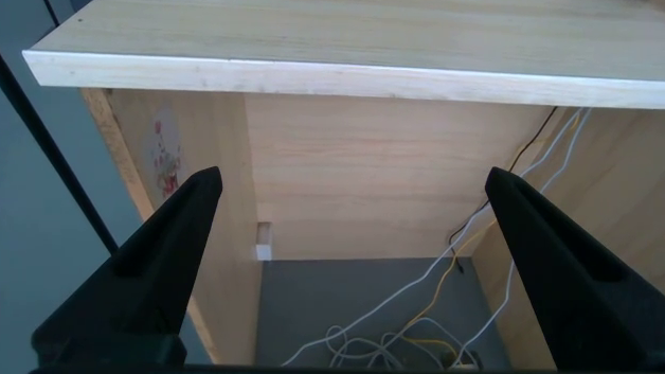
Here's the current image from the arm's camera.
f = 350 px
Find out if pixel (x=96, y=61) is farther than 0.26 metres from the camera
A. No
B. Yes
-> A.
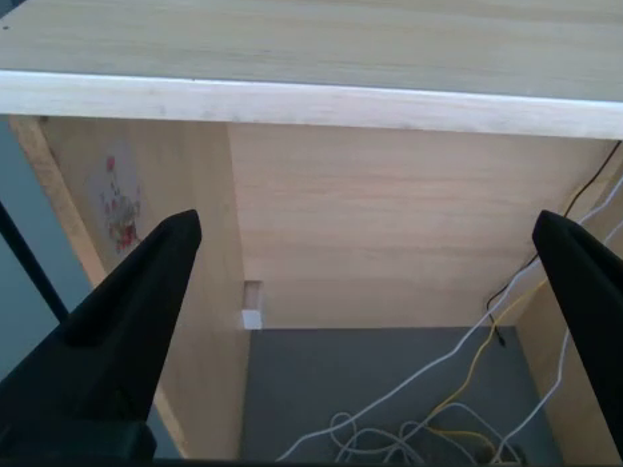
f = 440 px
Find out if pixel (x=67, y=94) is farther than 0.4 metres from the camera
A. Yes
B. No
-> B.
